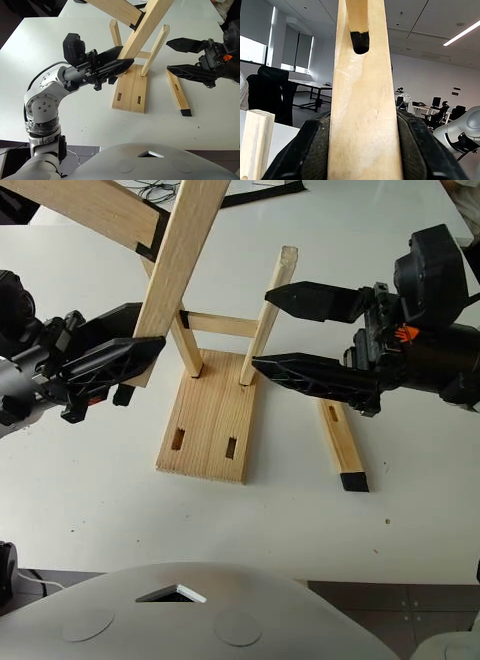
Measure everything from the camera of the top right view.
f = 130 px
### farther from camera: the held leg at (362, 122) than the spot at (256, 153)? Write 1 for yes and 0 for no.
0

### farther from camera: the spot at (358, 70) than the spot at (388, 169)? Write 1 for yes and 0 for no.
1

### how far away is the held leg at (362, 122) from the spot at (376, 163)
Answer in cm.
About 2.2 cm.

### camera to the spot at (376, 163) distance pls
Answer in cm.
About 6.4 cm.

### I want to know how far the spot at (341, 90) is from the camera. Answer in cm.
About 8.2 cm.

### In this image, is the spot at (381, 82) over 6 cm away from the camera? Write 1 for yes and 0 for no.
1

### For the log: distance between the spot at (337, 97) and the spot at (388, 169), in cm?
About 4.7 cm.

